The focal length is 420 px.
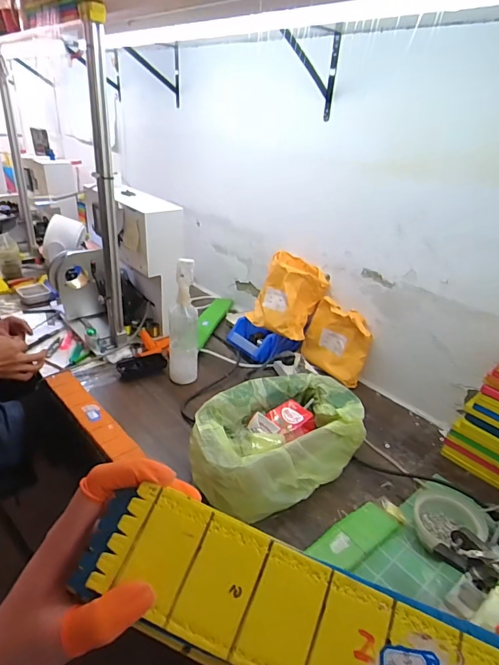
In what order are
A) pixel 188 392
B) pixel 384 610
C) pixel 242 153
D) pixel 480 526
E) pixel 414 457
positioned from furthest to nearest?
pixel 242 153 → pixel 188 392 → pixel 414 457 → pixel 480 526 → pixel 384 610

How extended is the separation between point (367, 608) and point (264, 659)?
0.07m

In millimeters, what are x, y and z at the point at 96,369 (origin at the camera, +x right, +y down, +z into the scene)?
(-354, 85, 964)

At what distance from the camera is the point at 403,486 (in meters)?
0.70

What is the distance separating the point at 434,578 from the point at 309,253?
2.286ft

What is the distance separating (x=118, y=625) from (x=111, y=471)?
0.281 feet

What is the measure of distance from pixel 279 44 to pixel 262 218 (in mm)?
388

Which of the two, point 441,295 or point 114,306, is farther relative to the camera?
point 114,306

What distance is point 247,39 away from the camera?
1000 mm

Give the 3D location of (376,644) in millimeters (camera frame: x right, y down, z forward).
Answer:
(73, 180, 240)

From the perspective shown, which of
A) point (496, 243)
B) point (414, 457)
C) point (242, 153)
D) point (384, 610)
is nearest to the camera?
point (384, 610)

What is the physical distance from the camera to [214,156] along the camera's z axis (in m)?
1.20

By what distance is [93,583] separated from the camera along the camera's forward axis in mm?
241

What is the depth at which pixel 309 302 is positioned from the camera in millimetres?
999

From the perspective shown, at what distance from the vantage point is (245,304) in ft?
4.11

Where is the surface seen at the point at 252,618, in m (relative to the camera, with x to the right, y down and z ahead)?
(0.002, 0.167, 0.243)

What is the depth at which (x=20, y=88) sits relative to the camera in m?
2.26

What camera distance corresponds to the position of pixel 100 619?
0.22 m

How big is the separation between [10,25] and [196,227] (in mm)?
960

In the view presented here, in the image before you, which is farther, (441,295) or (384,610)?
(441,295)

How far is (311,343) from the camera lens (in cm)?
101.4

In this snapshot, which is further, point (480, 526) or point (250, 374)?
point (250, 374)

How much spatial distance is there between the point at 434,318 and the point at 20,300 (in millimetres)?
1113
